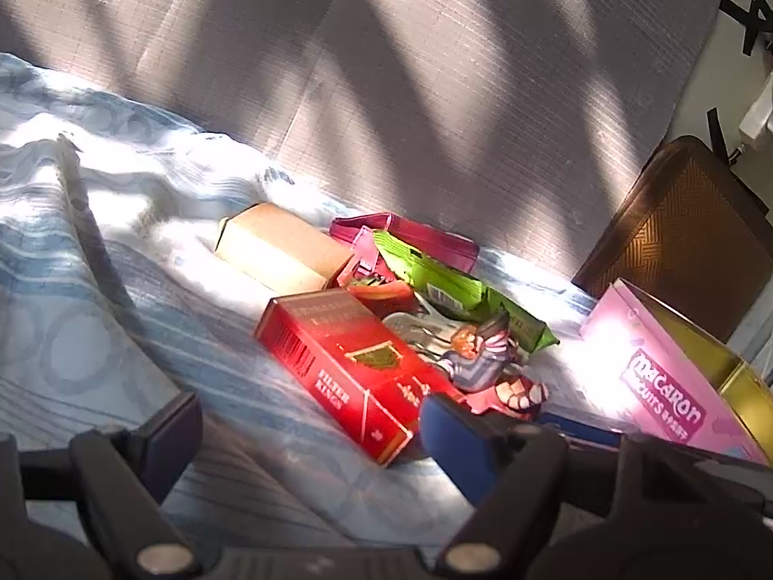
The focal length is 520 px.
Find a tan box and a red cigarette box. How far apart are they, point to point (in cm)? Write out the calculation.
Tan box: at (278, 245), depth ~ 28.6 cm
Red cigarette box: at (341, 361), depth ~ 21.8 cm
Offset across the image ~ 6.2 cm
Depth offset = 28.6 - 21.8 = 6.8 cm
Distance = sqrt(offset across the image**2 + depth offset**2) = sqrt(6.2**2 + 6.8**2) = 9.2 cm
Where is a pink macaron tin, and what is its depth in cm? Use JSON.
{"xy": [676, 382], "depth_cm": 34.3}
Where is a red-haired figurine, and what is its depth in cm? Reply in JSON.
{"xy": [481, 354], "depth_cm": 25.8}
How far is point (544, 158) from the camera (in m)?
0.469
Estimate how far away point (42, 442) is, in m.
0.140
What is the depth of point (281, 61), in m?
0.409
